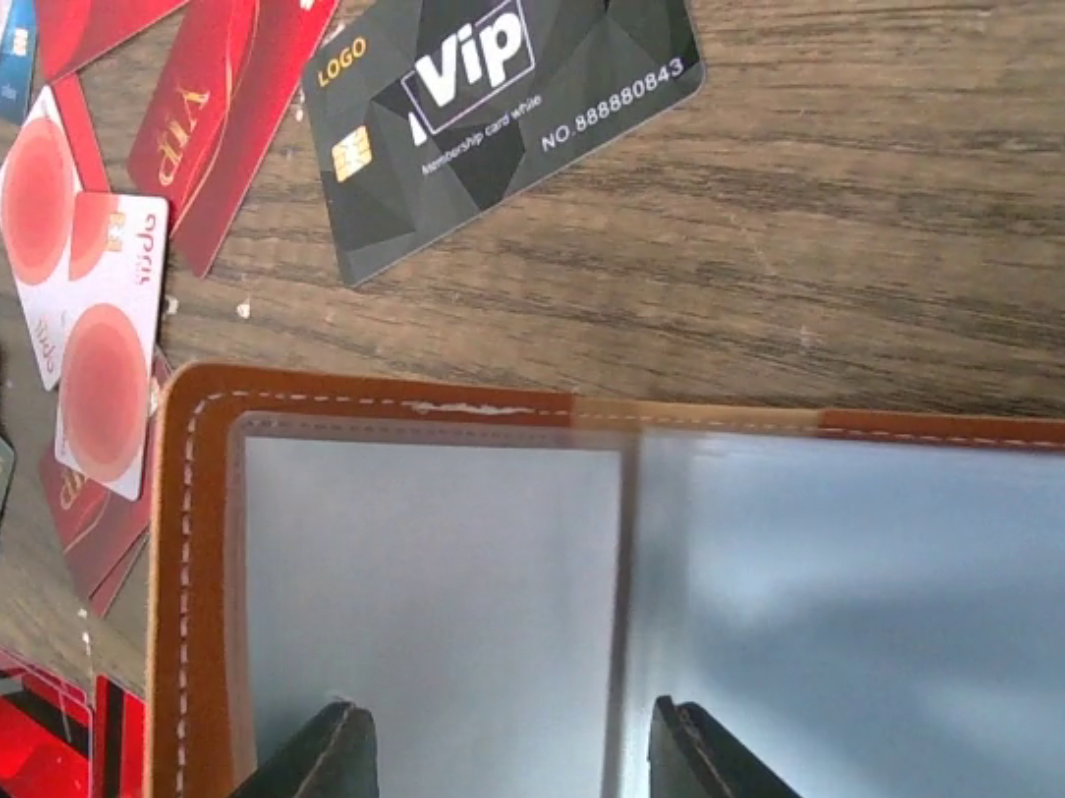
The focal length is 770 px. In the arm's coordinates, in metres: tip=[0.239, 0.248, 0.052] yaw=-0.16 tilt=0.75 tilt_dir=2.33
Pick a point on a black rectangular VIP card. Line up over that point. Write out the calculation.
Black rectangular VIP card: pixel (445, 103)
Going straight down, the gripper lands at: (627, 692)
Offset right in the image ≈ -0.042 m
Offset up in the image ≈ 0.106 m
Image right, in the arm's axes = (cos(yaw), sin(yaw)) = (cos(-0.16), sin(-0.16)) = (0.987, -0.159)
Image up, in the arm's axes = (-sin(yaw), cos(yaw)) = (0.159, 0.987)
Move = offset right × image right + offset up × image up = -0.042 × (0.987, -0.159) + 0.106 × (0.159, 0.987) = (-0.025, 0.111) m
Goal = tip + move = (0.239, 0.248) + (-0.025, 0.111) = (0.214, 0.359) m
Distance to move = √((-0.025)² + 0.111²) = 0.114 m
Lined up before moving (within 0.02 m)? 0.114 ≥ 0.02, so no
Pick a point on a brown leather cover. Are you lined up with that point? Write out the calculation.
Brown leather cover: pixel (209, 551)
Going straight down, the gripper lands at: (627, 692)
Offset right in the image ≈ -0.016 m
Offset up in the image ≈ 0.026 m
Image right, in the arm's axes = (cos(yaw), sin(yaw)) = (cos(-0.16), sin(-0.16)) = (0.987, -0.159)
Image up, in the arm's axes = (-sin(yaw), cos(yaw)) = (0.159, 0.987)
Move = offset right × image right + offset up × image up = -0.016 × (0.987, -0.159) + 0.026 × (0.159, 0.987) = (-0.012, 0.028) m
Goal = tip + move = (0.239, 0.248) + (-0.012, 0.028) = (0.227, 0.276) m
Distance to move = √((-0.012)² + 0.028²) = 0.030 m
Lined up (within 0.02 m)? 0.030 ≥ 0.02, so no
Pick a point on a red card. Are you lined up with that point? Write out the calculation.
Red card: pixel (81, 30)
Going straight down, the gripper lands at: (627, 692)
Offset right in the image ≈ -0.186 m
Offset up in the image ≈ 0.167 m
Image right, in the arm's axes = (cos(yaw), sin(yaw)) = (cos(-0.16), sin(-0.16)) = (0.987, -0.159)
Image up, in the arm's axes = (-sin(yaw), cos(yaw)) = (0.159, 0.987)
Move = offset right × image right + offset up × image up = -0.186 × (0.987, -0.159) + 0.167 × (0.159, 0.987) = (-0.157, 0.194) m
Goal = tip + move = (0.239, 0.248) + (-0.157, 0.194) = (0.082, 0.442) m
Distance to move = √((-0.157)² + 0.194²) = 0.250 m
Lined up (within 0.02 m)? 0.250 ≥ 0.02, so no
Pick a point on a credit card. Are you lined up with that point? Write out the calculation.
Credit card: pixel (120, 230)
Going straight down, the gripper lands at: (627, 692)
Offset right in the image ≈ -0.166 m
Offset up in the image ≈ 0.103 m
Image right, in the arm's axes = (cos(yaw), sin(yaw)) = (cos(-0.16), sin(-0.16)) = (0.987, -0.159)
Image up, in the arm's axes = (-sin(yaw), cos(yaw)) = (0.159, 0.987)
Move = offset right × image right + offset up × image up = -0.166 × (0.987, -0.159) + 0.103 × (0.159, 0.987) = (-0.147, 0.128) m
Goal = tip + move = (0.239, 0.248) + (-0.147, 0.128) = (0.092, 0.376) m
Distance to move = √((-0.147)² + 0.128²) = 0.195 m
Lined up (within 0.02 m)? 0.195 ≥ 0.02, so no
